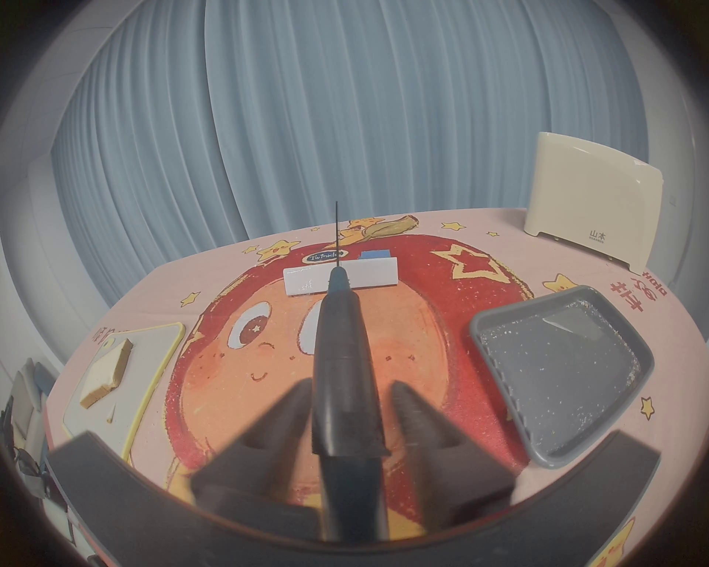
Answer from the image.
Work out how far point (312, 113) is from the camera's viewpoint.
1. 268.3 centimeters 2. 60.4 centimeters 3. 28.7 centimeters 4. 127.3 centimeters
2.

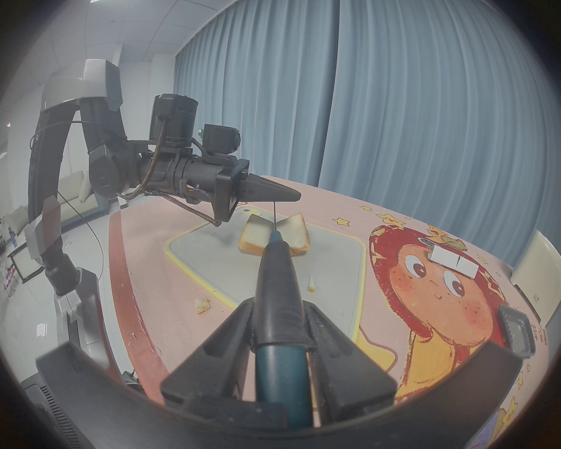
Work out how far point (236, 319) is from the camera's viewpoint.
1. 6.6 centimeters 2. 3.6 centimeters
1.

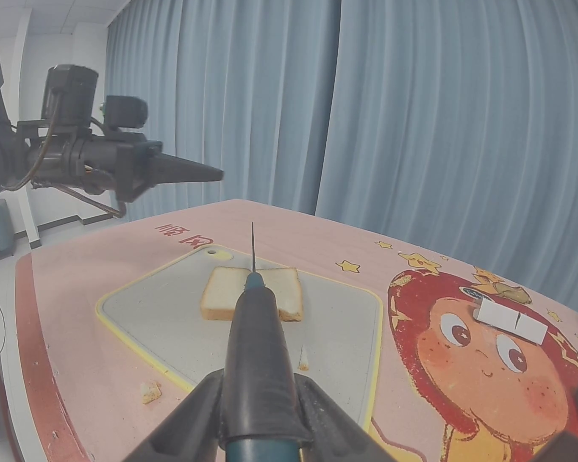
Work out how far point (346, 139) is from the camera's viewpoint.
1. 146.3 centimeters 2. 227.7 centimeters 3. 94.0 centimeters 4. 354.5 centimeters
3.

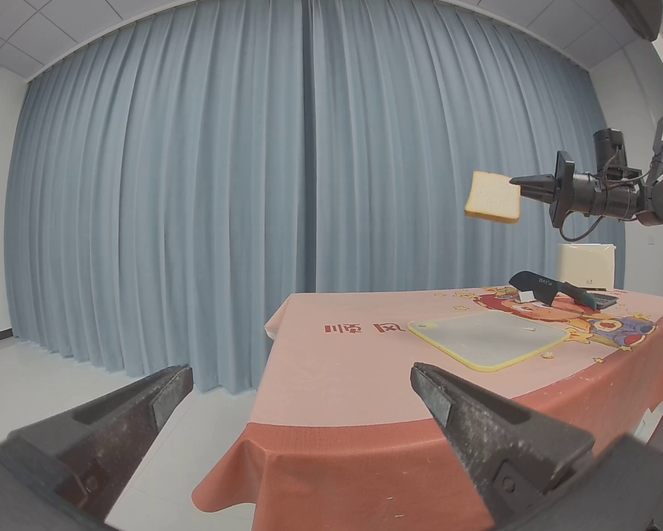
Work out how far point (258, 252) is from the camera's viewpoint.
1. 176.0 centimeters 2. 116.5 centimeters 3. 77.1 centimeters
2.

